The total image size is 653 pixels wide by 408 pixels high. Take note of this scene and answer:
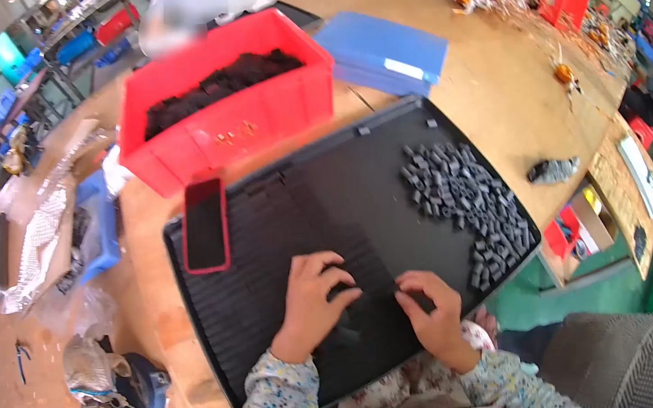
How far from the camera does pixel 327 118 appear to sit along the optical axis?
0.53 m

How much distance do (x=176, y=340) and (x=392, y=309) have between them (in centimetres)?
35.6

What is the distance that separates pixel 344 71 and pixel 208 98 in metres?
0.29

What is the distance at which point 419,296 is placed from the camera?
0.33 m

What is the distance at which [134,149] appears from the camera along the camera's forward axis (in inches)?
14.95

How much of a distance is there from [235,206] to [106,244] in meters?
0.29

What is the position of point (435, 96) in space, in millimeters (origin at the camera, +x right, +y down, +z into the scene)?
(262, -254, 590)

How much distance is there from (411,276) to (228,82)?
511mm

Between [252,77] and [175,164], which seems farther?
[252,77]

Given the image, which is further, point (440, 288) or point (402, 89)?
point (402, 89)

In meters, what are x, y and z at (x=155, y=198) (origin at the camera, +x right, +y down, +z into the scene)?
(-0.347, -0.014, 0.490)

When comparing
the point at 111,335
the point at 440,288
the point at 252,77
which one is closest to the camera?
the point at 440,288

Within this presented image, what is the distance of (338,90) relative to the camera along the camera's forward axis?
582mm

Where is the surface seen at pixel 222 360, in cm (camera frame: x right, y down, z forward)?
(-15.6, 23.8, 35.4)

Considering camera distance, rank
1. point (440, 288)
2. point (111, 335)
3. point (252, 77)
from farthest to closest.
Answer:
point (252, 77) → point (111, 335) → point (440, 288)

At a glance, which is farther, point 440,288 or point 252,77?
point 252,77

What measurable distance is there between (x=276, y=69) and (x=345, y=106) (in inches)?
6.55

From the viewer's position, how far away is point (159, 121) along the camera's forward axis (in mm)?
478

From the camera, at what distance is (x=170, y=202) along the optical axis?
49.3 centimetres

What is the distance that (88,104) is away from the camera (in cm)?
76.5

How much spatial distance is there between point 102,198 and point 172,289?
11.03 inches

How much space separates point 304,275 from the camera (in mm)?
356

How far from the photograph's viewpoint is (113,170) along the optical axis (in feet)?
1.59
